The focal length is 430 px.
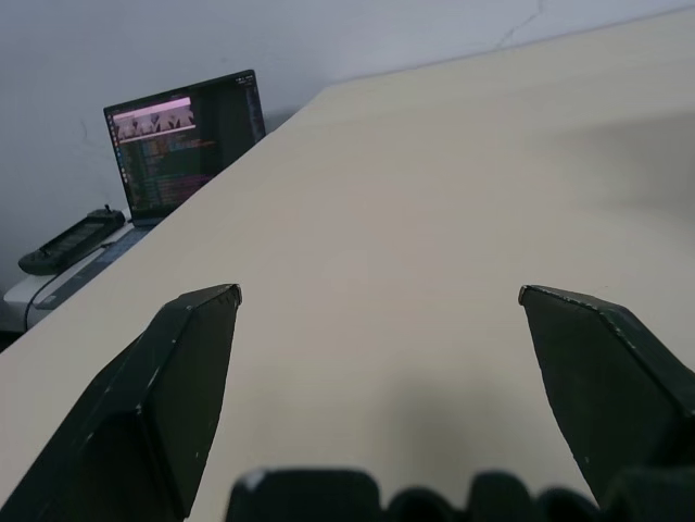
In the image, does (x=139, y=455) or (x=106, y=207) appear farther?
(x=106, y=207)

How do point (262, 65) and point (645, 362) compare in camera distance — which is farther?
point (262, 65)

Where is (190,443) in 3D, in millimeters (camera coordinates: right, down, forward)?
(-26, 31, 72)

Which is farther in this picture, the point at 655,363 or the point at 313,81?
the point at 313,81

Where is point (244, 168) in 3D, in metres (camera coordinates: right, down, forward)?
(-0.119, -0.109, 0.504)

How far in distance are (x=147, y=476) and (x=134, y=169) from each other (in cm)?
96.6

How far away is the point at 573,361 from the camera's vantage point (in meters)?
0.08

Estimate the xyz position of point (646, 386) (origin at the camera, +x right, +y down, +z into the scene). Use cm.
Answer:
(4.5, 1.9, 6.4)

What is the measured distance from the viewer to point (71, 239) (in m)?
0.88

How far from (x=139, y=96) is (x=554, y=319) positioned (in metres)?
1.05

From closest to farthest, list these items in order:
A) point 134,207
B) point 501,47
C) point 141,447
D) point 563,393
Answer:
point 141,447, point 563,393, point 501,47, point 134,207

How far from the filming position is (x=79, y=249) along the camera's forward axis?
850 mm

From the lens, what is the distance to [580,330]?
80 millimetres

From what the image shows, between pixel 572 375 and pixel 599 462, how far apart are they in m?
0.02

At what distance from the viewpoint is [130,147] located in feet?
2.92

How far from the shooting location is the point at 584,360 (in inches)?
3.09

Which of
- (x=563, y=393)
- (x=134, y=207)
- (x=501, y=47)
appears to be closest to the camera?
(x=563, y=393)

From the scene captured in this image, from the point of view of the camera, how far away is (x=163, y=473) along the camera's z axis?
65 mm

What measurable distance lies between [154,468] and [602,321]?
0.250 ft

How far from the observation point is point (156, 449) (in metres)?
0.06

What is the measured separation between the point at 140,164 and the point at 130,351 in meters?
0.94

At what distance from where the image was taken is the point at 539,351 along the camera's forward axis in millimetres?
96

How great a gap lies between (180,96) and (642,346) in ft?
2.93
